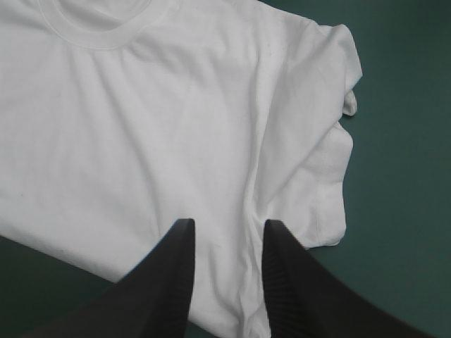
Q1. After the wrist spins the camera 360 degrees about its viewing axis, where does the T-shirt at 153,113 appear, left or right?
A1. left

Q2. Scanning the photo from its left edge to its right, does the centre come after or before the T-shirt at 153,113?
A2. after

